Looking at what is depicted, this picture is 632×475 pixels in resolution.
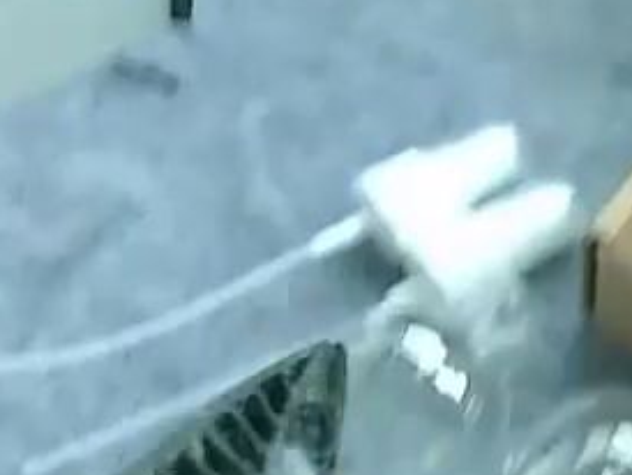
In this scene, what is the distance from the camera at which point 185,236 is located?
270 millimetres

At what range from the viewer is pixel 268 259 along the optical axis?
262 millimetres

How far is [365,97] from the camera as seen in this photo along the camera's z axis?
28.7cm

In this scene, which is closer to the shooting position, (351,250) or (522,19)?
(351,250)

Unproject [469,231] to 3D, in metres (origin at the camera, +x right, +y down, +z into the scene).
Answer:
(0.035, -0.001, 0.234)

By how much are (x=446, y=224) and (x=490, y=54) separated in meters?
0.073

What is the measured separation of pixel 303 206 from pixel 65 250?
0.199ft

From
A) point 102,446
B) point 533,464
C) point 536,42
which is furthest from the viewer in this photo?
point 536,42

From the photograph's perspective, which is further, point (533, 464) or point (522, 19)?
point (522, 19)

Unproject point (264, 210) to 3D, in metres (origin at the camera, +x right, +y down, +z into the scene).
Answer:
(-0.013, -0.007, 0.270)

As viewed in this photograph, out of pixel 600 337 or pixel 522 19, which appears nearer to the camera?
pixel 600 337

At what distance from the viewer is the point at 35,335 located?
261 mm

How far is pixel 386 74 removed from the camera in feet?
0.952

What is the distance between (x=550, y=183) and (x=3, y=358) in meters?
0.139

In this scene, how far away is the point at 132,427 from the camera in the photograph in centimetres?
24.4

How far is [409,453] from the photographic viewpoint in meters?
0.228

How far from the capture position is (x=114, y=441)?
242mm

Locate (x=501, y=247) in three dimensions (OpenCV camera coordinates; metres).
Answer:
(0.042, 0.002, 0.232)

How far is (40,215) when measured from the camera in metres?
0.282

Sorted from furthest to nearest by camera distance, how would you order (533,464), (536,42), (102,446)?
(536,42), (102,446), (533,464)

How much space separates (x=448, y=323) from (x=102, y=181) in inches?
4.08

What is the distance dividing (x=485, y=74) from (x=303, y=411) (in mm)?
186

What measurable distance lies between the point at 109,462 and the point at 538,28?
0.532 ft
